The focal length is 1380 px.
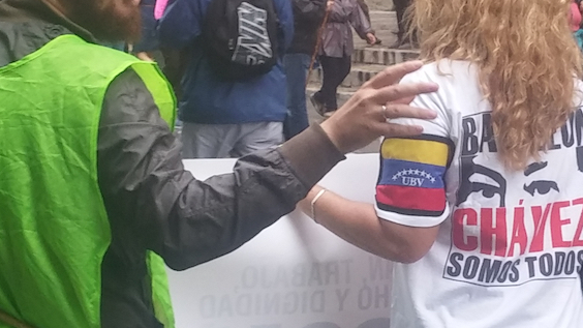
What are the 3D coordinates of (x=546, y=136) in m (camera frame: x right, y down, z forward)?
(0.50, -0.05, 2.66)

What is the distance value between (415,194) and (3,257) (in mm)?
781

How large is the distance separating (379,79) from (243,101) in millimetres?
5133

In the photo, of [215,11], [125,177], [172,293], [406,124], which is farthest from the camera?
[215,11]

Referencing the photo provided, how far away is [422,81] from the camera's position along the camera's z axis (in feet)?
8.55

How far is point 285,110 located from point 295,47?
2.54 meters

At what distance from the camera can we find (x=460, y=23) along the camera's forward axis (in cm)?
268

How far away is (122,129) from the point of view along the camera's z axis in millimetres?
2145

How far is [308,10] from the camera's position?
10.4 metres

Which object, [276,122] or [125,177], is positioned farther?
[276,122]

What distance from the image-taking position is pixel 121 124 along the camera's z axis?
215 cm

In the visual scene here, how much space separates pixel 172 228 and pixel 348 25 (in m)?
10.6

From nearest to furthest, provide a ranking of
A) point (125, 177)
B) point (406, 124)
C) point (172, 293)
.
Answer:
point (125, 177) → point (406, 124) → point (172, 293)

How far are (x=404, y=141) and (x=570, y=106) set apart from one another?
1.20 feet

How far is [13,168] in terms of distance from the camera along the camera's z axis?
2206mm

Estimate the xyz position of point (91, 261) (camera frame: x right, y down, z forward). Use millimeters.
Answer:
(-312, 152, 2183)

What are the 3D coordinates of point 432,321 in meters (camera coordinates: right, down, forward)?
(0.27, 0.30, 2.65)

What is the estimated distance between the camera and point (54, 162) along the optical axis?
2.18m

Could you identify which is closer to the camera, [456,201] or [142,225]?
[142,225]

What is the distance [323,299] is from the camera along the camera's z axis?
325cm

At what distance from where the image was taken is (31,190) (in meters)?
2.21

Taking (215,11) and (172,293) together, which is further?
(215,11)

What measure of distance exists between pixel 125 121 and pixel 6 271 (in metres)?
0.33
